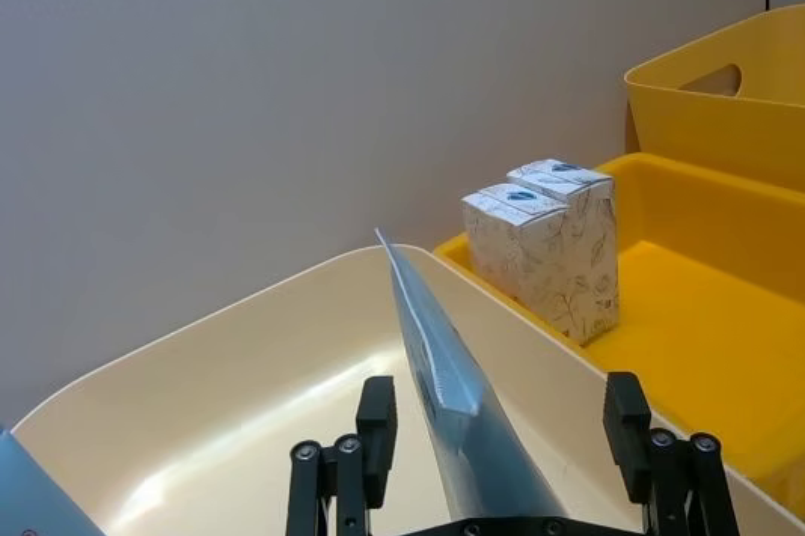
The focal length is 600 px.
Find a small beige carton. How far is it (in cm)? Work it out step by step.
Location: (591, 298)
Opposite edges: (553, 160), (616, 321)
Size in the image = √((616 − 553)² + (321 − 160)²) = 173 px
Actual size ≈ 10.7 cm
Depth = focal length × actual size ÷ size in the image = 600 × 10.7 ÷ 173 = 37.1 cm
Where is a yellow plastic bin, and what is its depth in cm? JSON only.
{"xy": [795, 115], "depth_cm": 31.4}
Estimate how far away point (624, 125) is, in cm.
46.3
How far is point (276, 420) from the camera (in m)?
0.378
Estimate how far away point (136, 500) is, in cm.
34.4
